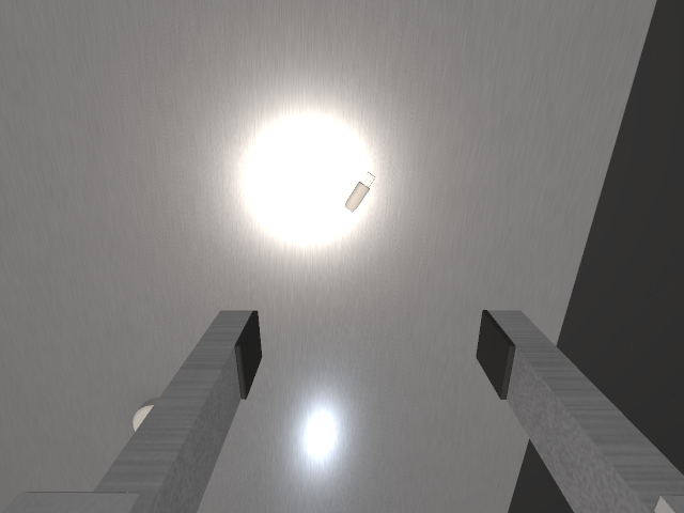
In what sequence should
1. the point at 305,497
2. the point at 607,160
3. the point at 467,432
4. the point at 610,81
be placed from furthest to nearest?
1. the point at 305,497
2. the point at 467,432
3. the point at 607,160
4. the point at 610,81

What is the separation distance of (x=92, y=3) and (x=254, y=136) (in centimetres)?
21.9

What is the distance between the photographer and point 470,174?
1.405 feet

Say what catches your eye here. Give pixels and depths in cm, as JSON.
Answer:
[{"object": "plug", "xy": [359, 192], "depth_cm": 43.0}]

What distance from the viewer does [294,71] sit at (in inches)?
15.79

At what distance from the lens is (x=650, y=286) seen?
134.1cm

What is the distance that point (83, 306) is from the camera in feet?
1.702

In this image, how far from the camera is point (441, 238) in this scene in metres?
0.457

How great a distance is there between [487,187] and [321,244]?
22.0cm

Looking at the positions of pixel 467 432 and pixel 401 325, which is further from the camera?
pixel 467 432

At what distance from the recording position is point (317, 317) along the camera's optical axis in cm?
50.5

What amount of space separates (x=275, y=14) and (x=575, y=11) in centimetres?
31.7

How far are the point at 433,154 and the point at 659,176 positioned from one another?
4.151 feet

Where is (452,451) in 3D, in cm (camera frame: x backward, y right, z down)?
(-57.3, 18.0, 31.7)

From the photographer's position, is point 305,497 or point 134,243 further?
point 305,497

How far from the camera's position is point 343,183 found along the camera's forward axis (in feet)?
1.443

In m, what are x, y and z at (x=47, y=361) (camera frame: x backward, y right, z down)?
(-0.556, -0.464, 0.166)

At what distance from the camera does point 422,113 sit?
0.409 metres
